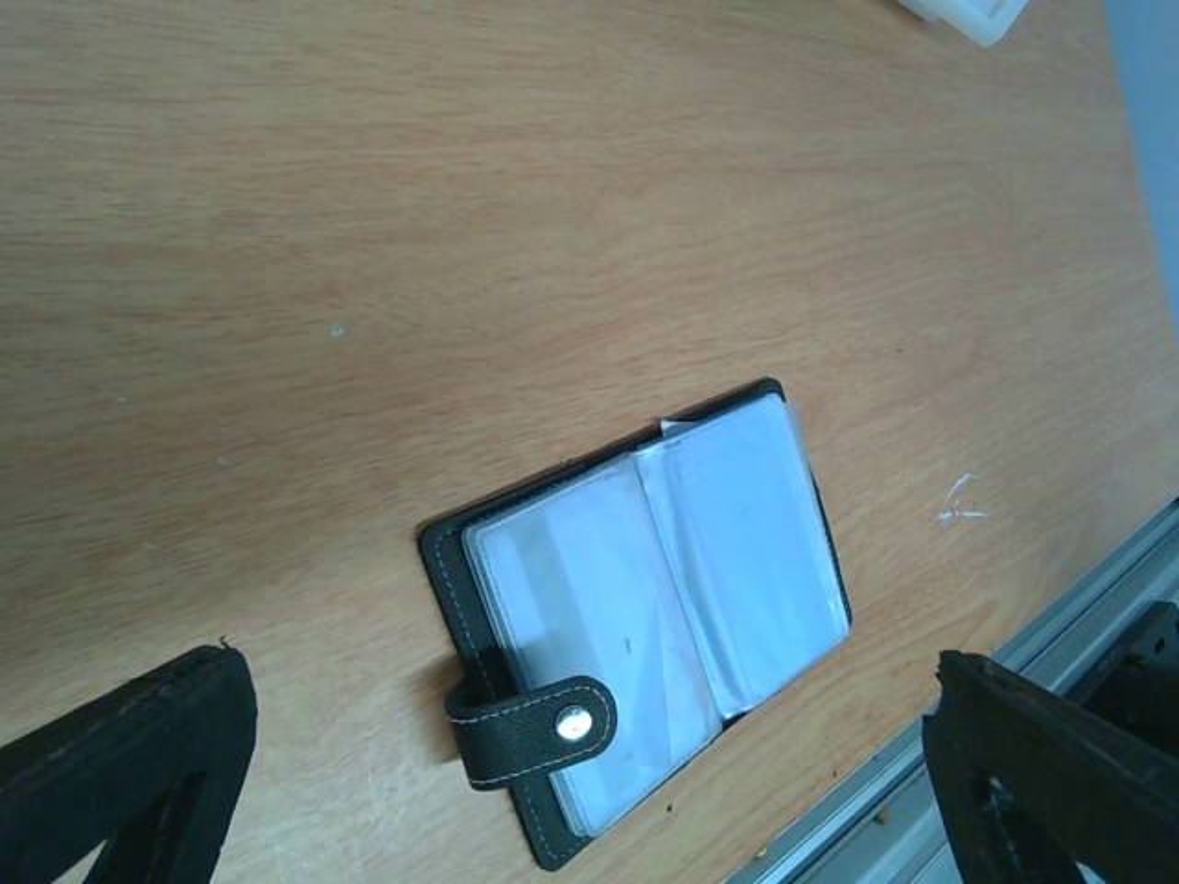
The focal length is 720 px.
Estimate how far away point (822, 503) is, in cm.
28.1
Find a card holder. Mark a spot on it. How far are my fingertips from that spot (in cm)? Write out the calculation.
Where the fingertips would meet: at (588, 692), depth ≈ 9.5 cm
Card holder: at (632, 597), depth ≈ 22.0 cm
Forward = object depth − fingertip depth = 22.0 − 9.5 = 12.5 cm
Right of the fingertips ≈ 1.4 cm
Down from the fingertips ≈ 1.5 cm
Total distance = √(forward² + right² + down²) = √(12.5² + 1.4² + 1.5²) = 12.7 cm
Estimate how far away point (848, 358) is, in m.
0.312
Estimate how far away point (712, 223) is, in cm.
27.3
